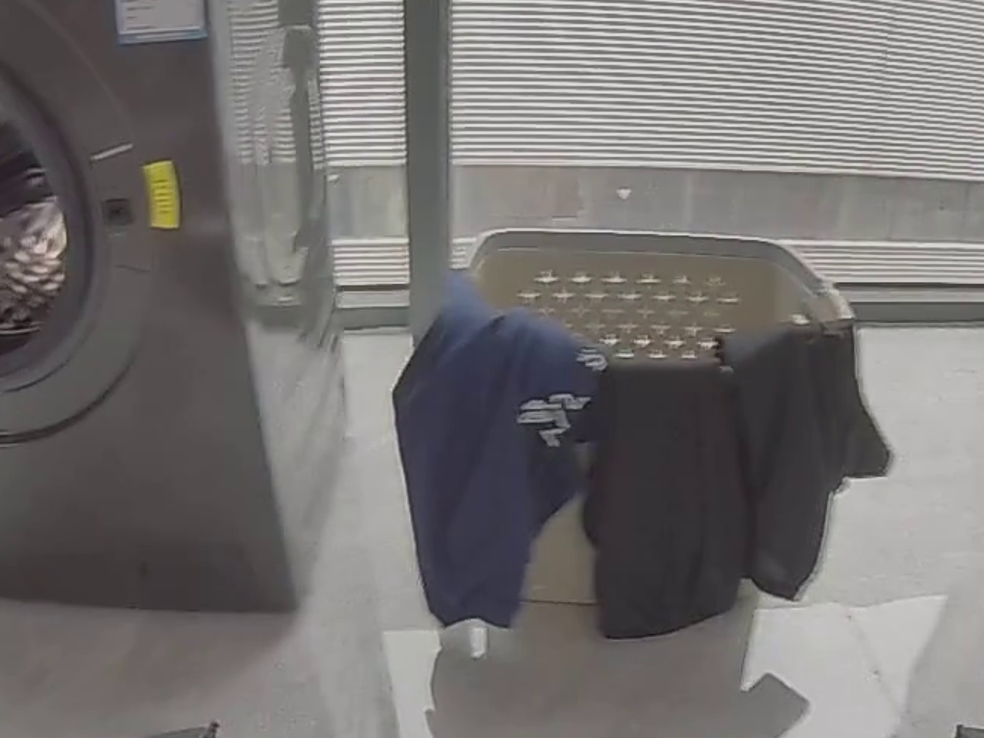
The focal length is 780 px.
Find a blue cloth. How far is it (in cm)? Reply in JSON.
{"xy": [495, 388], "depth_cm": 66.8}
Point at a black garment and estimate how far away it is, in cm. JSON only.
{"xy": [797, 388], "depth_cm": 68.5}
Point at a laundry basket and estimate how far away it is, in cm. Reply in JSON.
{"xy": [627, 292], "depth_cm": 93.4}
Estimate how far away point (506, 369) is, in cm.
66.4
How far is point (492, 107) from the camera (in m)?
1.34
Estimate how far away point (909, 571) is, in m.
0.91
